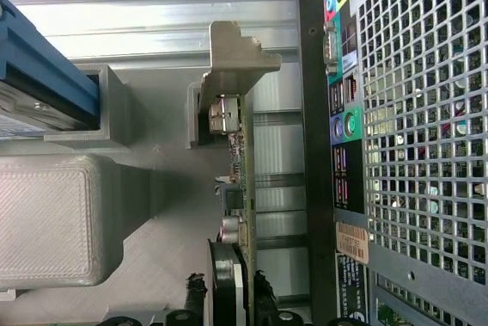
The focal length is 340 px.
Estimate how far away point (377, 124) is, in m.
0.149
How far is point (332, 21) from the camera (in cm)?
18.6
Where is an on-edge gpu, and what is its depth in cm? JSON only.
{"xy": [242, 228], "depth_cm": 13.8}
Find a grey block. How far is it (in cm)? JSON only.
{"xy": [41, 219], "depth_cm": 6.9}
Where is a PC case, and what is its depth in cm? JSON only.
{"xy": [350, 150], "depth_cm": 17.6}
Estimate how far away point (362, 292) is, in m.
0.203
